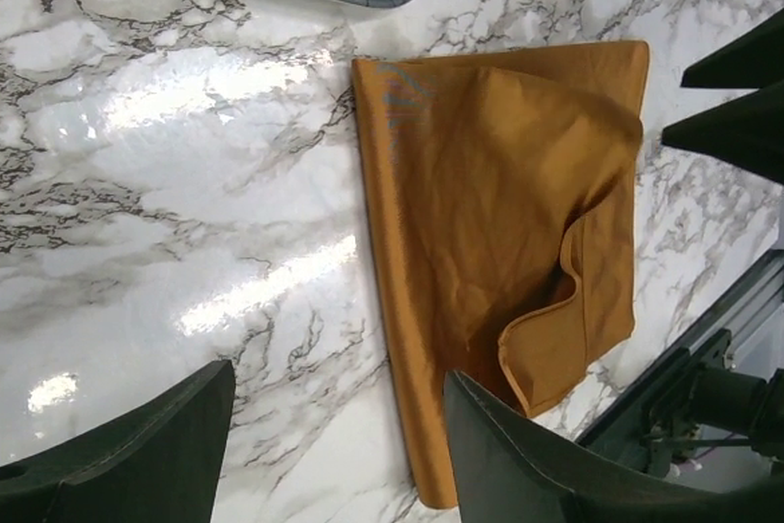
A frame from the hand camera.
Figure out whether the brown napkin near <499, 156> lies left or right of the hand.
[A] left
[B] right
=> [B]
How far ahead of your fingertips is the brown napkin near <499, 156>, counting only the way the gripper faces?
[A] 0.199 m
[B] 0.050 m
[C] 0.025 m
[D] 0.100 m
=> [A]
